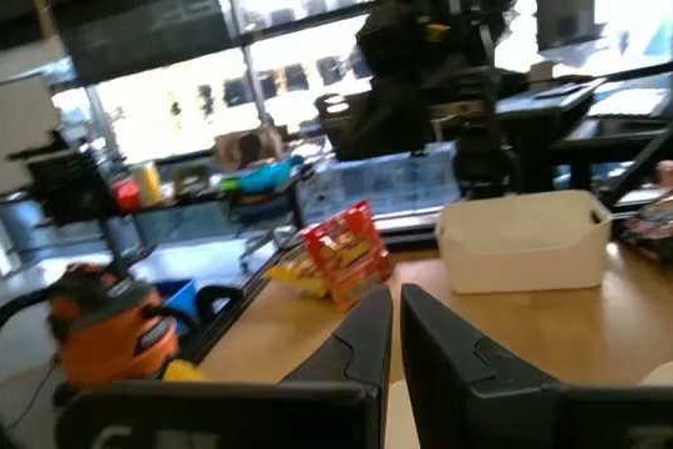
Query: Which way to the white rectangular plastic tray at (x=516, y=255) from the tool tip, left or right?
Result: Right, judging by the image.
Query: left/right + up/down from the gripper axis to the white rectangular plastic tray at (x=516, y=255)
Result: Move 0.18 m to the right and 0.13 m down.
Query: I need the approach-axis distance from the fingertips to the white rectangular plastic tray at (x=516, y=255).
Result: Looks like 0.33 m.
